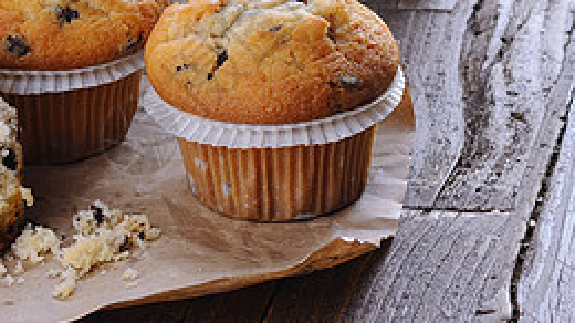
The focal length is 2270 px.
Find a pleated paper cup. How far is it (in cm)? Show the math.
Pixel: (277, 160)
Opposite edges: (184, 164), (370, 155)
Span in the image = √((370 − 184)² + (164 − 155)²) = 186 px
True span ≈ 5.3 cm
Distance = focal length × true span ÷ span in the image = 2270 × 5.3 ÷ 186 = 64.7 cm
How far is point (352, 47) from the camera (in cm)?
64.3
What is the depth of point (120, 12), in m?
0.68
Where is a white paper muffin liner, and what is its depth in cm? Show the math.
Pixel: (275, 131)
Opposite edges: (162, 127), (394, 109)
Span in the image = √((394 − 162)² + (127 − 109)²) = 233 px
True span ≈ 6.6 cm
Distance = focal length × true span ÷ span in the image = 2270 × 6.6 ÷ 233 = 64.3 cm
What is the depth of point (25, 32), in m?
0.67
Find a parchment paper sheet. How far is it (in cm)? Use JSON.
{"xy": [122, 182], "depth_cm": 67.9}
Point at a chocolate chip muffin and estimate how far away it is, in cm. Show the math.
Pixel: (273, 94)
Opposite edges: (169, 7), (366, 175)
Span in the image = √((366 − 169)² + (175 − 7)²) = 259 px
True span ≈ 7.4 cm
Distance = focal length × true span ÷ span in the image = 2270 × 7.4 ÷ 259 = 64.9 cm
